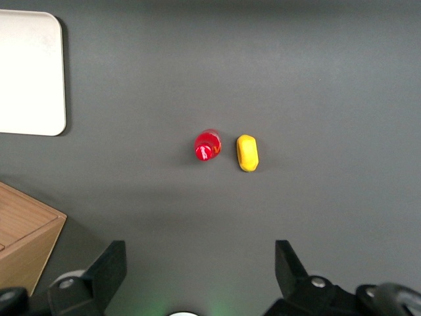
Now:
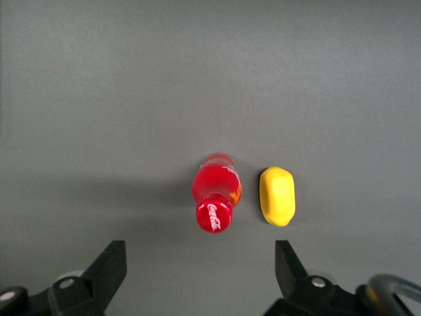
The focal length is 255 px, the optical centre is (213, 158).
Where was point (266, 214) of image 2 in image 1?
[240, 163]
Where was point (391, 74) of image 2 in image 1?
[314, 72]
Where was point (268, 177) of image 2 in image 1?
[240, 141]
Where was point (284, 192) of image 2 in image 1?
[249, 149]
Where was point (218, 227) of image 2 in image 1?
[206, 157]
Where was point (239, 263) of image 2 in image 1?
[227, 198]
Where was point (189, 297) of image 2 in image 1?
[197, 223]
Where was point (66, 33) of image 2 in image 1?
[111, 60]
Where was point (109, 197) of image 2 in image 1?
[143, 161]
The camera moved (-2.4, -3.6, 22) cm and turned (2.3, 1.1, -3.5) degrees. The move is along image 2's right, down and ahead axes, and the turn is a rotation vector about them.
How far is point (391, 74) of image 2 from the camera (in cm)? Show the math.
In image 1: (314, 72)
Lens distortion: small
Without the rotation = (314, 72) rotated by (-2.3, -1.1, 3.5) degrees = (312, 90)
Disparity in x = 312 - 391 = -79 px
Pixels from centre = 312 - 213 = 99 px
Depth = (focal length * move right - pixels from centre * move ahead) / disparity = (255 * (-2.4) - 99 * 22) / (-79) = (-612 - 2178) / (-79) = -2790 / (-79) = 35.3 cm
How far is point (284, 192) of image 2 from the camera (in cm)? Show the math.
In image 1: (249, 149)
Lens distortion: small
Without the rotation = (249, 149) rotated by (-2.3, -1.1, 3.5) degrees = (244, 161)
Disparity in x = 244 - 284 = -40 px
Pixels from centre = 244 - 213 = 31 px
Depth = (focal length * move right - pixels from centre * move ahead) / disparity = (255 * (-2.4) - 31 * 22) / (-40) = (-612 - 682) / (-40) = -1294 / (-40) = 32.4 cm
